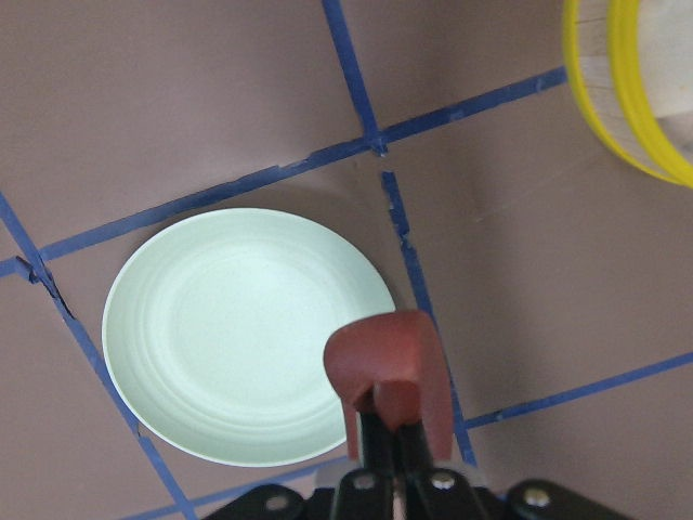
- Tell me the distance from the viewpoint to the point at (534, 191). [inches] Number only.
= 13.1
- What distance separates the point at (56, 431) from the point at (138, 373) (inches)? Number only.
= 4.0
- For this image, determine the depth of the point at (130, 352). [inches] Number only.
= 13.6
- What's the distance from my viewpoint to the point at (525, 289) (inches)? Number only.
= 14.2
- What's the depth to the point at (56, 431) (inches)? Number only.
= 15.3
